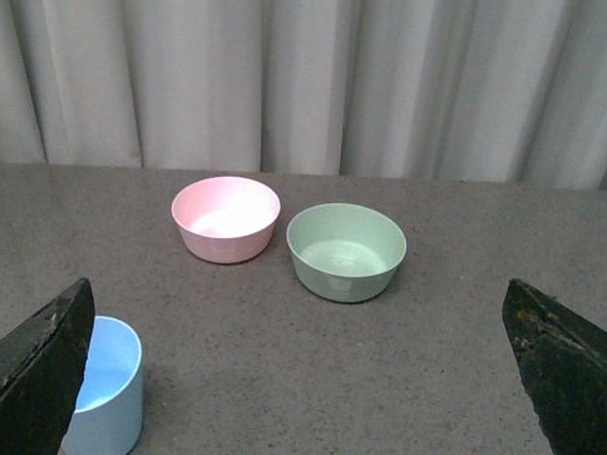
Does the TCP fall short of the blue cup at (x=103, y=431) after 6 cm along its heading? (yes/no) yes
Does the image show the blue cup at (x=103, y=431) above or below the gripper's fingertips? below
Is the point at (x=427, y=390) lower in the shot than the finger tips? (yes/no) yes
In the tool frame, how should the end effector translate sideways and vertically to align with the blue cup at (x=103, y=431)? left 102 mm, down 232 mm
